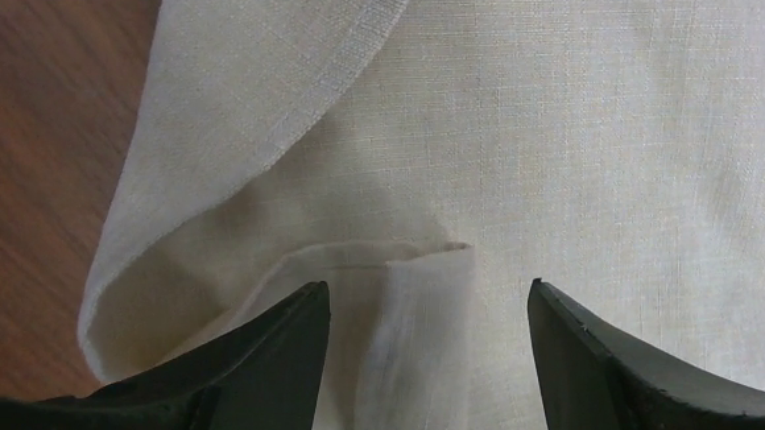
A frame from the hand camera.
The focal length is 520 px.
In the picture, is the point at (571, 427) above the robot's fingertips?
no
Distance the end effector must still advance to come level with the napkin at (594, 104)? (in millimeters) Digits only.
83
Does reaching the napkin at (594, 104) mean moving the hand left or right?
right
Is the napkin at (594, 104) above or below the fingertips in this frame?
above
